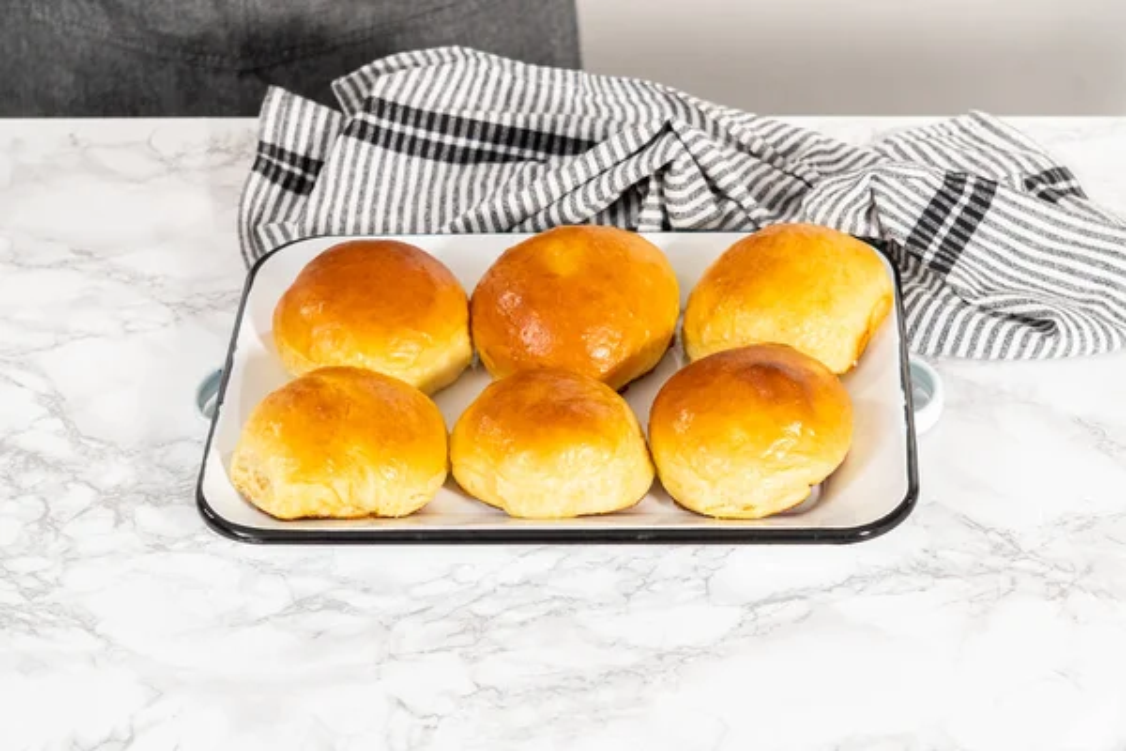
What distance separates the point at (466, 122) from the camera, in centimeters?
127.5
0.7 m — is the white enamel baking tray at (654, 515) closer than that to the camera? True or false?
false
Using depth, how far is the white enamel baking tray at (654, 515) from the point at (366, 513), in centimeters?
12.5
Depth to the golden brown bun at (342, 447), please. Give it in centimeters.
99.5
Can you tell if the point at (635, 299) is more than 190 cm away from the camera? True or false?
false
